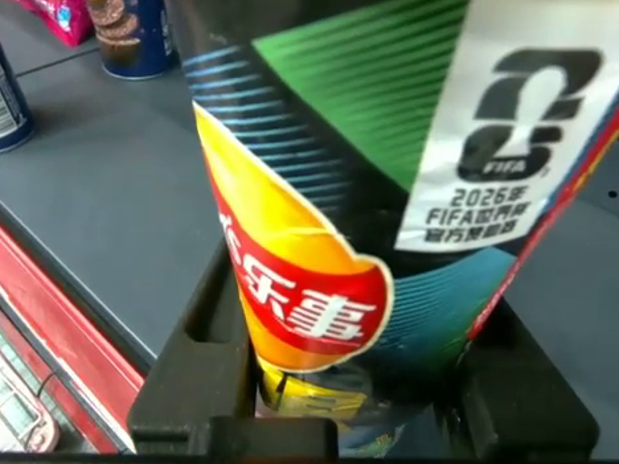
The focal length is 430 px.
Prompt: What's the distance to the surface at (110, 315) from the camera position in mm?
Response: 224 millimeters

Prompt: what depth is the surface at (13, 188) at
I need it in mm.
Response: 277 millimeters

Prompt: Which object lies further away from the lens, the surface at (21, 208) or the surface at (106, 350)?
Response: the surface at (21, 208)

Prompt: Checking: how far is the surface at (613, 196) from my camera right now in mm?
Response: 315 millimeters

